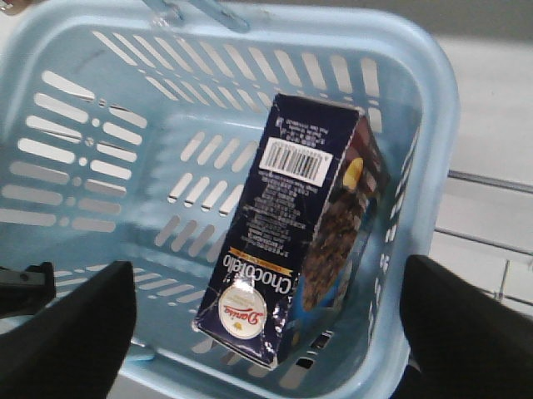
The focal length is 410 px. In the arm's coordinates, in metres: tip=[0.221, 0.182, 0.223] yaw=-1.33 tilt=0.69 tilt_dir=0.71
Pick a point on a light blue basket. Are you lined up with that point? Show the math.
Light blue basket: pixel (132, 118)
Where the gripper would land if it went straight down: (329, 287)
Gap right in the image ~ -0.189 m
Gap up in the image ~ 0.144 m
Image right, in the arm's axes = (cos(yaw), sin(yaw)) = (cos(-1.33), sin(-1.33)) = (0.238, -0.971)
Image up, in the arm's axes = (-sin(yaw), cos(yaw)) = (0.971, 0.238)
Move = gap right * image right + gap up * image up = -0.189 * (0.238, -0.971) + 0.144 * (0.971, 0.238) = (0.095, 0.218) m
New position = tip + move = (0.221, 0.182) + (0.095, 0.218) = (0.316, 0.400) m
Length of the move = sqrt(0.095**2 + 0.218**2) = 0.238 m
Lined up (within 0.02 m)? 0.238 >= 0.02, so no
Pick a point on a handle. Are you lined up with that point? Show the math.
Handle: pixel (228, 16)
Where the gripper would land if it went straight down: (329, 287)
Gap right in the image ~ -0.042 m
Gap up in the image ~ 0.137 m
Image right, in the arm's axes = (cos(yaw), sin(yaw)) = (cos(-1.33), sin(-1.33)) = (0.238, -0.971)
Image up, in the arm's axes = (-sin(yaw), cos(yaw)) = (0.971, 0.238)
Move = gap right * image right + gap up * image up = -0.042 * (0.238, -0.971) + 0.137 * (0.971, 0.238) = (0.123, 0.073) m
New position = tip + move = (0.221, 0.182) + (0.123, 0.073) = (0.344, 0.255) m
Length of the move = sqrt(0.123**2 + 0.073**2) = 0.143 m
Lined up (within 0.02 m)? 0.143 >= 0.02, so no
